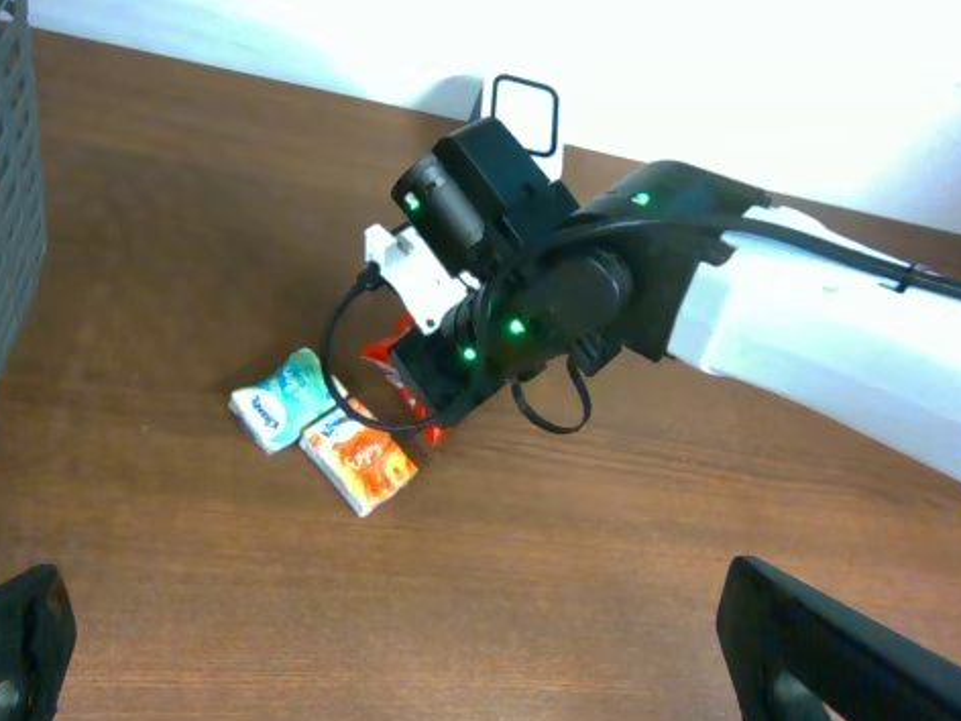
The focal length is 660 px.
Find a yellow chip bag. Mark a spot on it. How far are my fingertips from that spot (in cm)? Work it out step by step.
Where the fingertips would meet: pixel (395, 597), depth: about 9.5 cm
Yellow chip bag: pixel (355, 453), depth: about 48.3 cm
Forward = object depth - fingertip depth = 48.3 - 9.5 = 38.8 cm
Right of the fingertips: about -3.3 cm
Down from the fingertips: about 3.1 cm
Distance = sqrt(forward^2 + right^2 + down^2) = sqrt(38.8^2 + (-3.3)^2 + 3.1^2) = 39.1 cm
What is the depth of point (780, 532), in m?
0.580
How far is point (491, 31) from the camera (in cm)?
67.3
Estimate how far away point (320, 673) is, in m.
0.430
